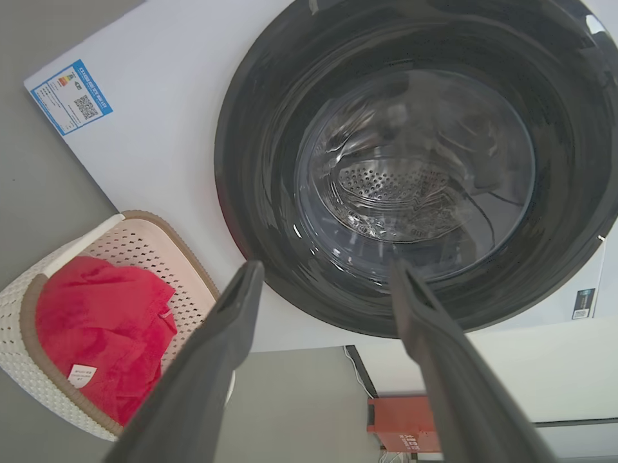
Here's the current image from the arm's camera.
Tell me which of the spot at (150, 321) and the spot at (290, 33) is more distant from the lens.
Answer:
spot at (150, 321)
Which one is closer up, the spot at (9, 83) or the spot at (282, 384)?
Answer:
spot at (9, 83)
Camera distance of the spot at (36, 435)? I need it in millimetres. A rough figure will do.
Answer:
373
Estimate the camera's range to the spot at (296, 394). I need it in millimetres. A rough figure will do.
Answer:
1057
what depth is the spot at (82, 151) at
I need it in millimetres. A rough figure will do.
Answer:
470
